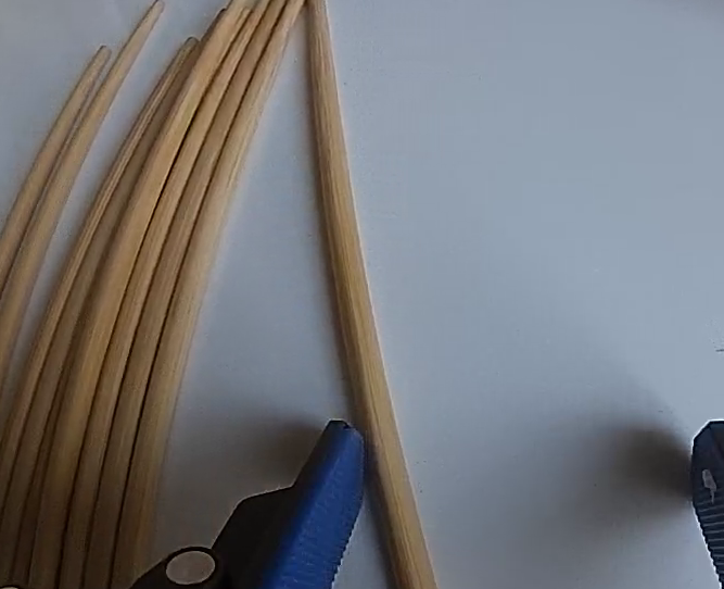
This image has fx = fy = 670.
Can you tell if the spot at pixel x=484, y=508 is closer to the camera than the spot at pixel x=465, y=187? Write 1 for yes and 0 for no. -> 1
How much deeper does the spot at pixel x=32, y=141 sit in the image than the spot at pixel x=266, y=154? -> 0.028 m
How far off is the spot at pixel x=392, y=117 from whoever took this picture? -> 0.168 m
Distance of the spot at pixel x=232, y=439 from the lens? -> 0.137 m
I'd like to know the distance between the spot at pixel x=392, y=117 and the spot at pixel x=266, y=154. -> 0.034 m
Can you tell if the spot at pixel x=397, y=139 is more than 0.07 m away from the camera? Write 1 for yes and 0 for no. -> 1
